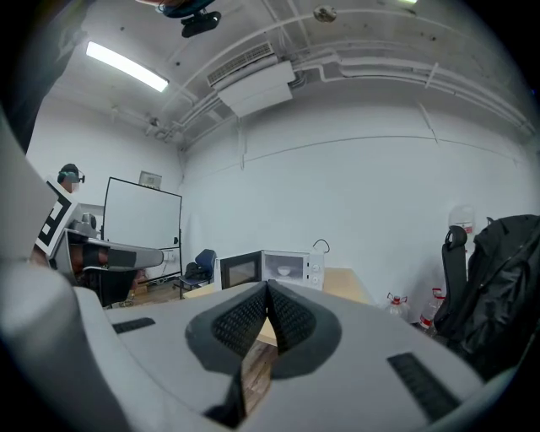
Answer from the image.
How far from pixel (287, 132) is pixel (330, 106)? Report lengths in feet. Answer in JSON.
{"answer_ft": 2.2}
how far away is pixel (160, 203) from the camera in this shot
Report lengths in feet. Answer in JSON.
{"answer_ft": 5.0}
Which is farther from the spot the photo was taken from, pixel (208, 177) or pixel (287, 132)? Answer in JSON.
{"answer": "pixel (208, 177)"}
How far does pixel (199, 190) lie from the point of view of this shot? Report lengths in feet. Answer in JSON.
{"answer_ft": 6.7}
